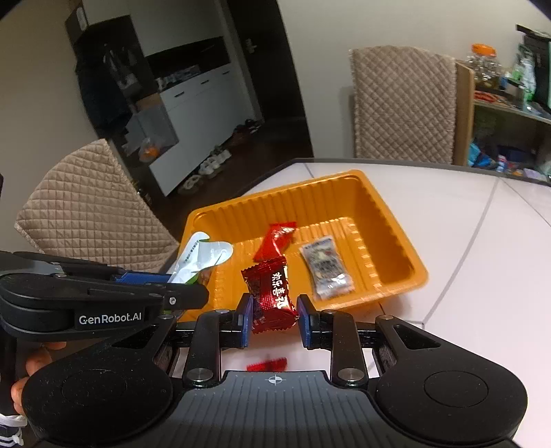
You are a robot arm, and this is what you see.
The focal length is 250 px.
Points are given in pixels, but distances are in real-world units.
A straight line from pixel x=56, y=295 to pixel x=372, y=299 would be 22.5 cm long.
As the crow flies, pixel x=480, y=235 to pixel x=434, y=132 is 76.6 cm.
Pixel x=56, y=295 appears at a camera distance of 6.9 cm.
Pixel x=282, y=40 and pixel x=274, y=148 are 128.4 cm apart.
